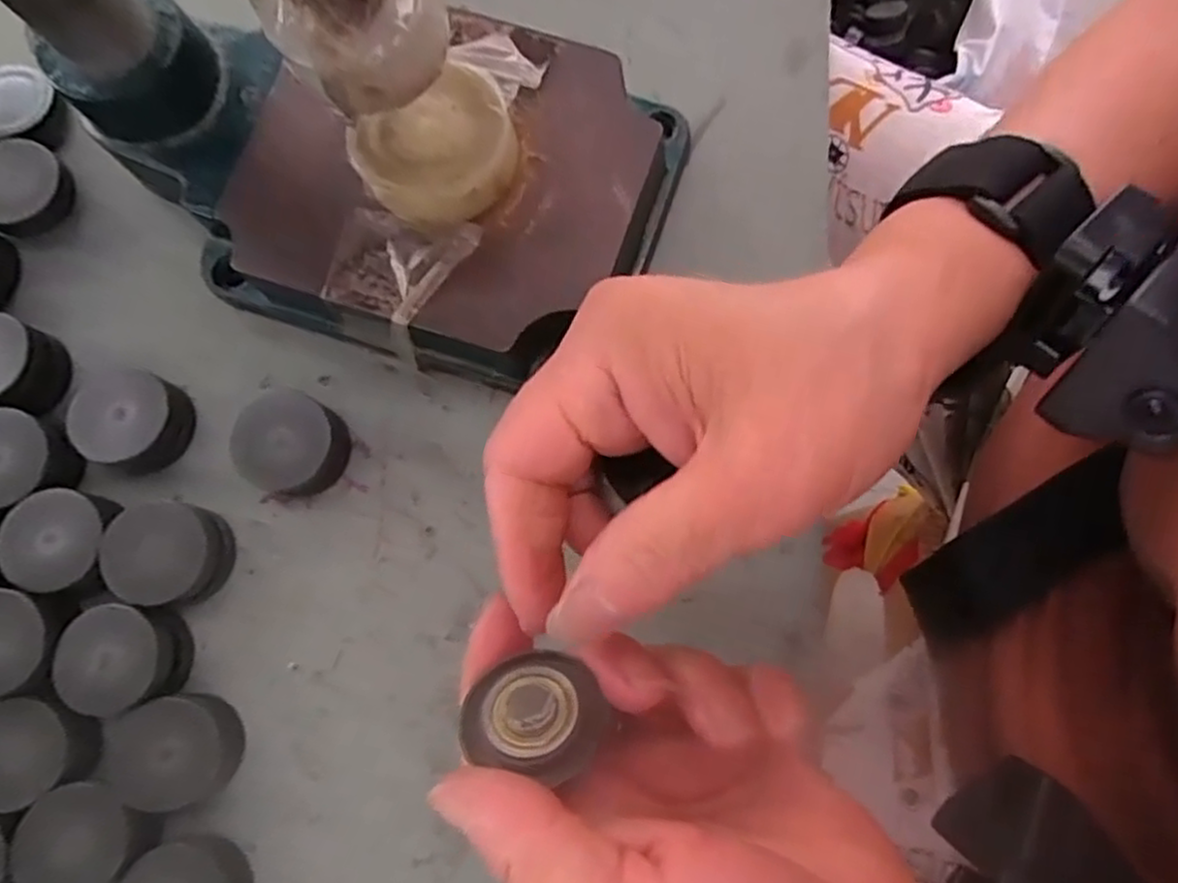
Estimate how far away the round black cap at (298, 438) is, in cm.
23.7
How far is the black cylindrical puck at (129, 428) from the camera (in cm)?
23.8
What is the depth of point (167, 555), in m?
0.221
